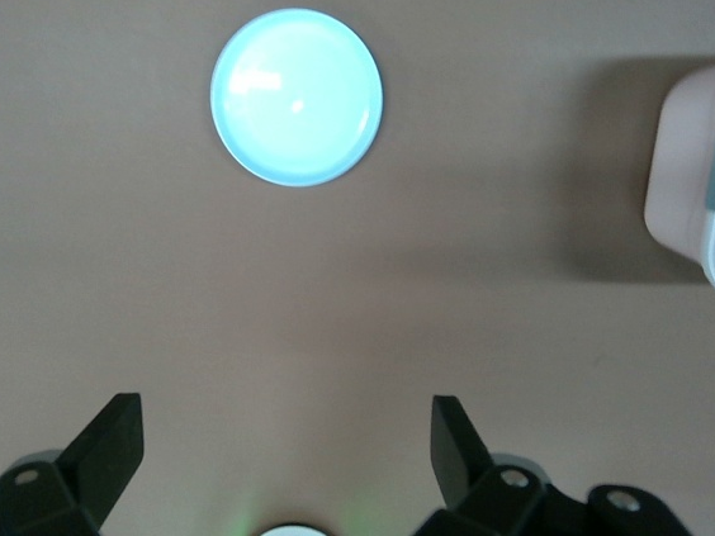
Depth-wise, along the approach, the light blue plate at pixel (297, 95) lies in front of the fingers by 39.6 cm.
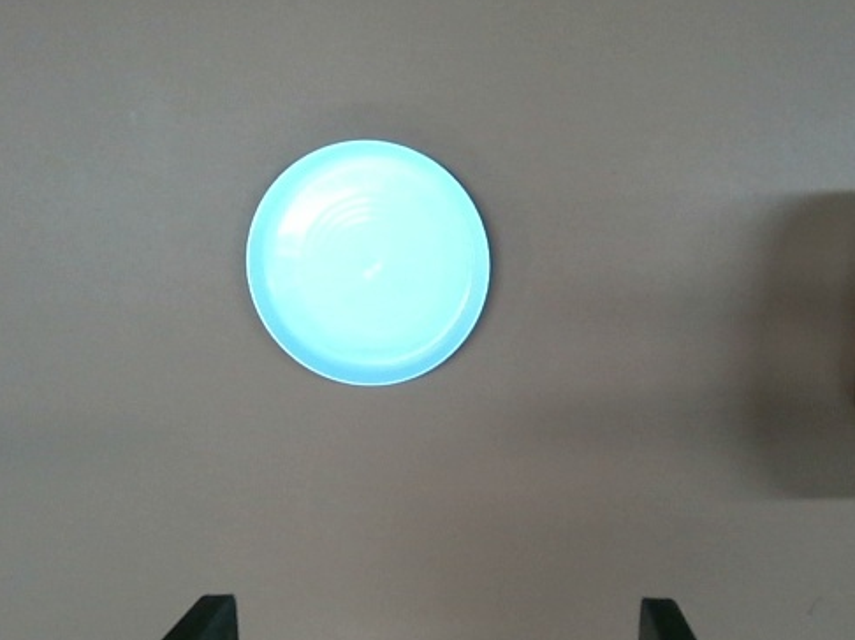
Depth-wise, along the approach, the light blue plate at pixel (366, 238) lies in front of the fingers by 37.6 cm.
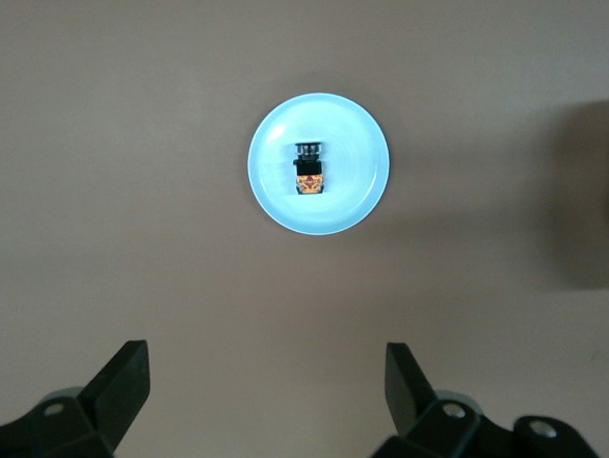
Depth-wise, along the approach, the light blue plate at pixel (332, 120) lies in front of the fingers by 38.1 cm.
